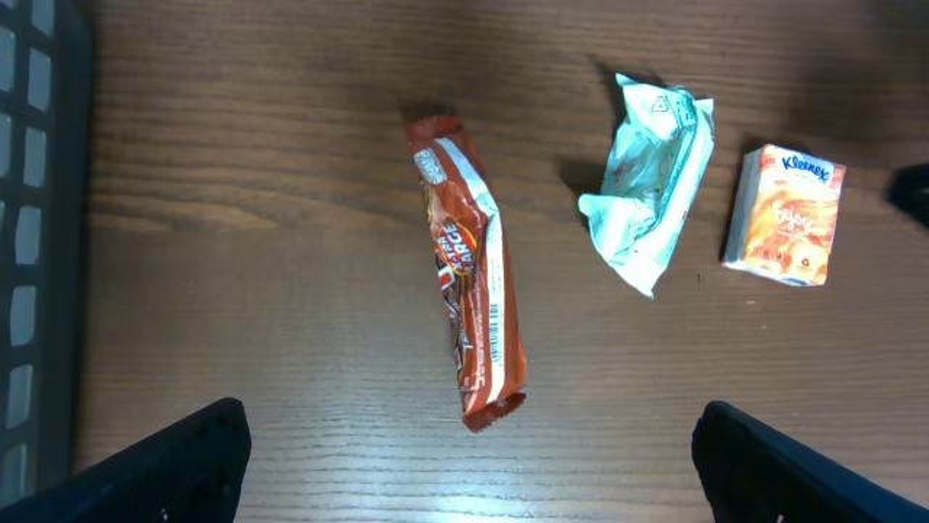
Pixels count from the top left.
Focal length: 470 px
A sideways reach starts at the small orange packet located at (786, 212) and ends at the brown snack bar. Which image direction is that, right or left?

Left

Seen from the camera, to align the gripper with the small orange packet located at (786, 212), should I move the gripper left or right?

Right

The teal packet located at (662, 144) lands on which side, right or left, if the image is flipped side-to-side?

Left

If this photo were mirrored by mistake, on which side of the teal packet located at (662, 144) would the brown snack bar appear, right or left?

Right

